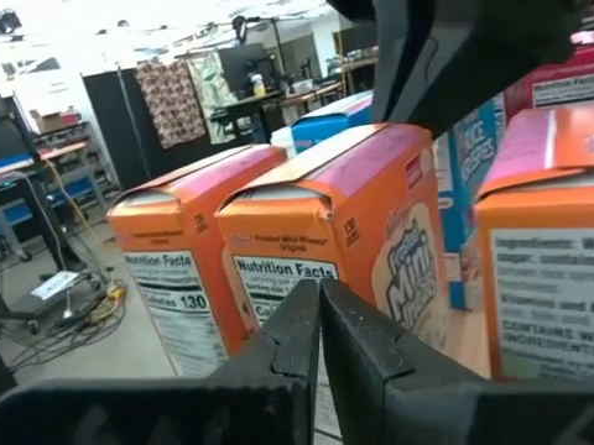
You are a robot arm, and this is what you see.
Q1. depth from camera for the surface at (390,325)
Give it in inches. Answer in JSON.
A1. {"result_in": 3}

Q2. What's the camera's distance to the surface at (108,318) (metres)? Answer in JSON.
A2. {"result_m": 2.46}

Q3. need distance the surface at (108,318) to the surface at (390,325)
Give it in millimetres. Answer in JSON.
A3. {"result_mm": 2728}

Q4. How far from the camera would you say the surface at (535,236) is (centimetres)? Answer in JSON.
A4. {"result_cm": 7}

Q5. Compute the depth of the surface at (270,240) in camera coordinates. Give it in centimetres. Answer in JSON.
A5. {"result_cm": 11}

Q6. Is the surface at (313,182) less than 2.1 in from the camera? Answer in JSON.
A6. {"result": false}

